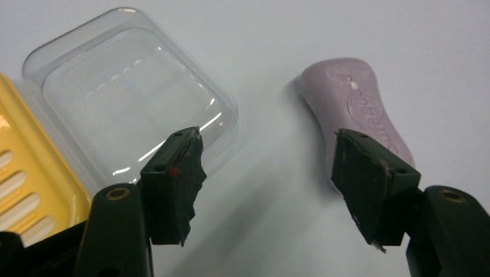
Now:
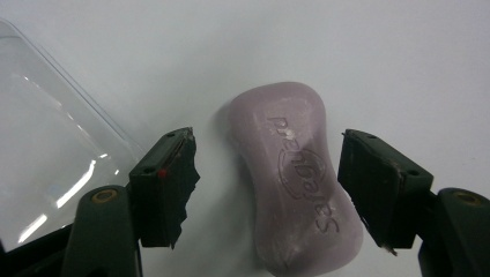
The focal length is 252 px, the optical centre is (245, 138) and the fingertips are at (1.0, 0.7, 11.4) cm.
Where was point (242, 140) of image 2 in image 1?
[315, 92]
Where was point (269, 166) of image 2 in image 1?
[339, 106]
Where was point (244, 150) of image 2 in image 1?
[317, 100]
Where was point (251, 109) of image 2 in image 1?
[323, 68]
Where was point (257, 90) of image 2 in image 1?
[326, 61]
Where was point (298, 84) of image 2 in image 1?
[356, 59]
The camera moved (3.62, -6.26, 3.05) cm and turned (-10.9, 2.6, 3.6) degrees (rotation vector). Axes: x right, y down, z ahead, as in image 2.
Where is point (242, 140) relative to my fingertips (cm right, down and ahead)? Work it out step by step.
In image 1: (315, 92)
Lens distortion: small
Corrected for the turn = (315, 92) rotated by (10.9, -2.6, -3.6) degrees = (302, 37)
Disparity in y = 37 - 140 = -103 px
Pixels from centre = 37 - 138 = -101 px
Depth = (focal length * move down - pixels from centre * move ahead) / disparity = (252 * (-6.26) - (-101) * 3.05) / (-103) = (-1577.52 - (-308.05)) / (-103) = -1269.47 / (-103) = 12.3 cm
Right of the camera = (x - centre x) * depth / focal length = (242 - 245) * 12.3 / 252 = -0.1 cm
Down from the camera = (y - centre y) * depth / focal length = (140 - 138) * 12.3 / 252 = 0.1 cm
From the fingertips = (right, down, depth) - fingertips = (-0.1, 0.1, 12.3) - (1.0, 0.7, 11.4) = (-1.1, -0.6, 0.9) cm
Is that point where the fingertips would close? maybe
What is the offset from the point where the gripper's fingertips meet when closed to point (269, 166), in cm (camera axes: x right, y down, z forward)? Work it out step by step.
In image 1: (339, 106)
Lens distortion: small
Corrected for the turn = (339, 106) rotated by (10.9, -2.6, -3.6) degrees = (326, 51)
Disparity in y = 51 - 166 = -115 px
Pixels from centre = 51 - 138 = -87 px
Depth = (focal length * move down - pixels from centre * move ahead) / disparity = (252 * (-6.26) - (-87) * 3.05) / (-115) = (-1577.52 - (-265.35)) / (-115) = -1312.17 / (-115) = 11.4 cm
Right of the camera = (x - centre x) * depth / focal length = (269 - 245) * 11.4 / 252 = 1.1 cm
Down from the camera = (y - centre y) * depth / focal length = (166 - 138) * 11.4 / 252 = 1.3 cm
From the fingertips = (right, down, depth) - fingertips = (1.1, 1.3, 11.4) - (1.0, 0.7, 11.4) = (0.1, 0.6, 0.0) cm
Is that point where the fingertips would close? yes
